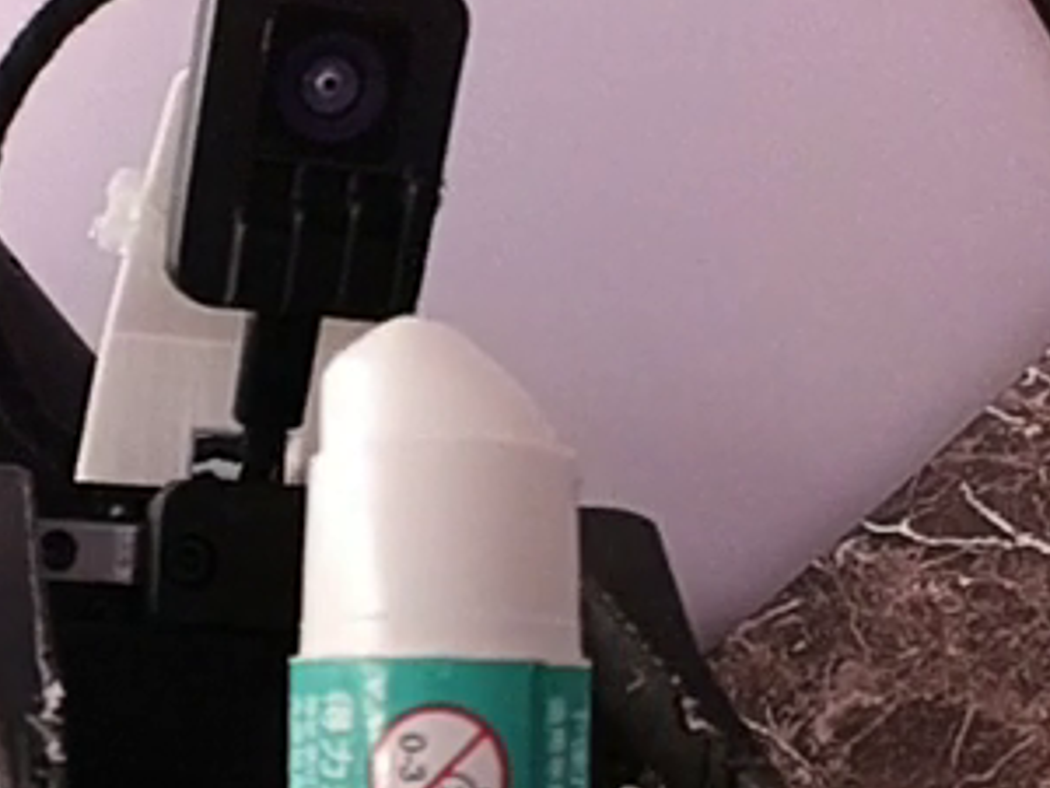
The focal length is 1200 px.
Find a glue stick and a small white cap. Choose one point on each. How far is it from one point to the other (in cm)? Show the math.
Glue stick: pixel (439, 691), depth: about 8.1 cm
Small white cap: pixel (439, 537), depth: about 8.4 cm
Gap in the image plane: about 1.0 cm
Depth gap = 8.4 - 8.1 = 0.3 cm
Straight-line distance = sqrt(gap in the image plane^2 + depth gap^2) = sqrt(1.0^2 + 0.3^2) = 1.0 cm
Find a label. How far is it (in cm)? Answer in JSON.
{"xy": [439, 772], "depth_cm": 8.0}
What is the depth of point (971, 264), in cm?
75.3
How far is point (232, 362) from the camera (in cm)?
17.6
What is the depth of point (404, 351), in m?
0.09
